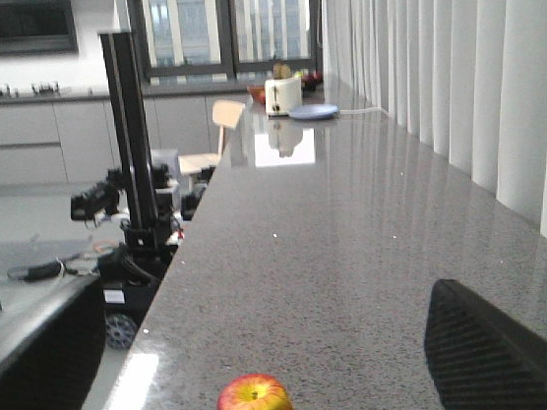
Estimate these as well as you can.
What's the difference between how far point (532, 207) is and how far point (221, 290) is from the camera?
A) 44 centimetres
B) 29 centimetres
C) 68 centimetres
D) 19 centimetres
D
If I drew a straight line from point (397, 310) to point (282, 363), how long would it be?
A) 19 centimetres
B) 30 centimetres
A
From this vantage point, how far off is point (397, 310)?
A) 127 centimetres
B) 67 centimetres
B
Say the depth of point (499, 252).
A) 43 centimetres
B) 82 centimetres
B
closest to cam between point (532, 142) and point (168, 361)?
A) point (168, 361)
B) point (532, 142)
A
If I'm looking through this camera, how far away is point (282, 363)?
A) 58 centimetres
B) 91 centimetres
A
